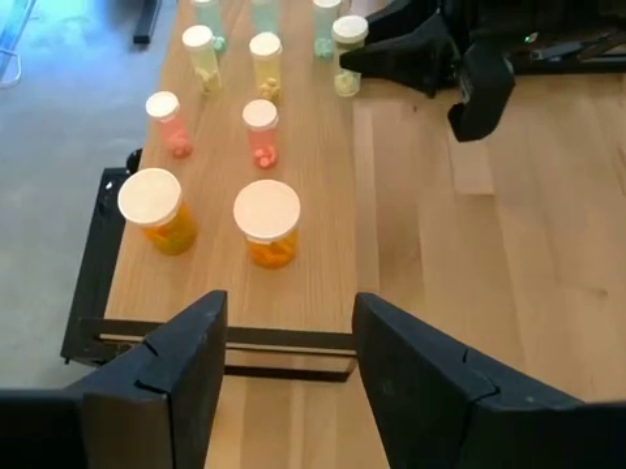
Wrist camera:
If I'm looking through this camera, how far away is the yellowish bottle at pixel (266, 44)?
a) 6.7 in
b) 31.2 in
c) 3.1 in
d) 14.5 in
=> d
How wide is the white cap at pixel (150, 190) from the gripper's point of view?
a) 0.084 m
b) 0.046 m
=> b
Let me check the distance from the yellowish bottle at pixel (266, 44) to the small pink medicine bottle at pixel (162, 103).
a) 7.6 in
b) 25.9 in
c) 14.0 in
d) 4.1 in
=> d
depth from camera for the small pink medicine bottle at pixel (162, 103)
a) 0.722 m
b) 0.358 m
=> b
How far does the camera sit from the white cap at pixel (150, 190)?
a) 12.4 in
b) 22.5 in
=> a
